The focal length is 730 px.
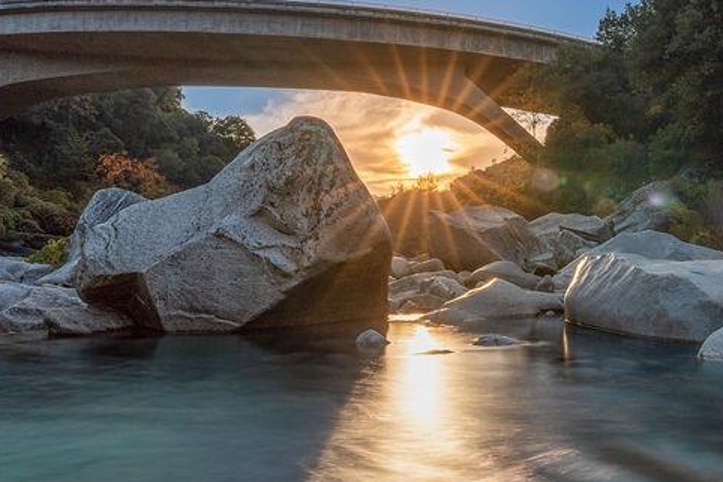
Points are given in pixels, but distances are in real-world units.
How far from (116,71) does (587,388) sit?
37083 millimetres

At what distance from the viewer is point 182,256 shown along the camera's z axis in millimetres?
7358

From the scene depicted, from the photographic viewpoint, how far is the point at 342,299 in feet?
26.8

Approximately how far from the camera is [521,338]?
6.58 m

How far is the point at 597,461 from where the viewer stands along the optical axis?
2.81 metres

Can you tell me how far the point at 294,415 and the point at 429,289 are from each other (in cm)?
633

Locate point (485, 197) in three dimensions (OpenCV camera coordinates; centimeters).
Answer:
(378, -132, 2180)

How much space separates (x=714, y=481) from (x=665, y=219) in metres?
11.7

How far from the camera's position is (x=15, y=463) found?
3.35 meters

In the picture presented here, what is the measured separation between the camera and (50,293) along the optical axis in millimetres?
8840

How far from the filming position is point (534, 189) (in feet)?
72.5

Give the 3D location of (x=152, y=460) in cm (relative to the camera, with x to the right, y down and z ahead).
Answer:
(-80, 87, 328)

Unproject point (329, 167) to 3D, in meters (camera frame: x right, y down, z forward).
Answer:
(-0.29, -0.76, 7.61)

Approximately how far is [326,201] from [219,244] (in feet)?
3.50

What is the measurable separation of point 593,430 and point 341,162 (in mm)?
4887

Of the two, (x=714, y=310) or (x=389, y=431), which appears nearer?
(x=389, y=431)

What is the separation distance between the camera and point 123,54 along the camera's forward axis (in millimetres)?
37405

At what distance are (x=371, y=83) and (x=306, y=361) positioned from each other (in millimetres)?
34988

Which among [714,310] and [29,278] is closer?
[714,310]

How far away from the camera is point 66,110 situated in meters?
44.7

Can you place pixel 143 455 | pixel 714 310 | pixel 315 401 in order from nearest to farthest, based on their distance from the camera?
pixel 143 455 → pixel 315 401 → pixel 714 310

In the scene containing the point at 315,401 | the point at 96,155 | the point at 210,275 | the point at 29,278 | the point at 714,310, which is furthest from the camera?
the point at 96,155

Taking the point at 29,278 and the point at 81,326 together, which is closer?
the point at 81,326
